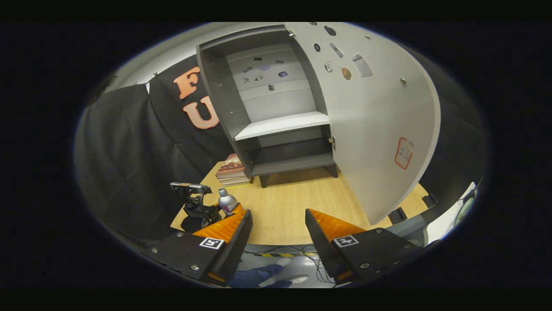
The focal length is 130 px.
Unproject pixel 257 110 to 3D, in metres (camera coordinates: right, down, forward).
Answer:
(-0.114, -0.315, 0.762)

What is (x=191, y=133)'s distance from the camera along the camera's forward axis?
2.850 ft

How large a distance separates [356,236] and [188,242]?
0.392 feet

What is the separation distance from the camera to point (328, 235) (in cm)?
7.7

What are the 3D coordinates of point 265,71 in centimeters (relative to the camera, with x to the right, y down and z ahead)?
(-6.3, -57.0, 61.1)

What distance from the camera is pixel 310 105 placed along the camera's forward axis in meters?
0.745

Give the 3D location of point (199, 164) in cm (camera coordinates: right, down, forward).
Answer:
(-68.4, 7.4, 102.0)

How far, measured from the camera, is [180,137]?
0.832 metres

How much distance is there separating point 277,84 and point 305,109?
24.8 centimetres

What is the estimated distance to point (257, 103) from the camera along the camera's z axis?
2.406ft

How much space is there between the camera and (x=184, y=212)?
1.883ft

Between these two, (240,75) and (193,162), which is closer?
(240,75)

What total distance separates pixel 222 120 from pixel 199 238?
0.472 metres

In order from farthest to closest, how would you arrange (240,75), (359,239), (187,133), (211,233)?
(187,133) → (240,75) → (211,233) → (359,239)

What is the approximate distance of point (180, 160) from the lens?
92.7 centimetres

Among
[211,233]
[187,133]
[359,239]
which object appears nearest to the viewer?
[359,239]

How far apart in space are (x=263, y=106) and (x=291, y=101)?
0.170m

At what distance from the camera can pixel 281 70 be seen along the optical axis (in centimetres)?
60.9

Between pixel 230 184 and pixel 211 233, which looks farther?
pixel 230 184

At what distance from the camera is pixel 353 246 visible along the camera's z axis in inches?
1.96

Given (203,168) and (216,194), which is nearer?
(216,194)

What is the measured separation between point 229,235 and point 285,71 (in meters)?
0.842

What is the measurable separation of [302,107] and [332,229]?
79.1 centimetres
